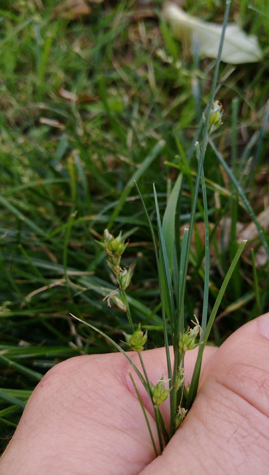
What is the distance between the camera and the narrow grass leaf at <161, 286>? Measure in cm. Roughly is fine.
10 centimetres.
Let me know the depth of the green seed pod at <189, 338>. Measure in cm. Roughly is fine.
9 centimetres.
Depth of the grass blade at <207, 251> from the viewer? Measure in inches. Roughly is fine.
4 inches.
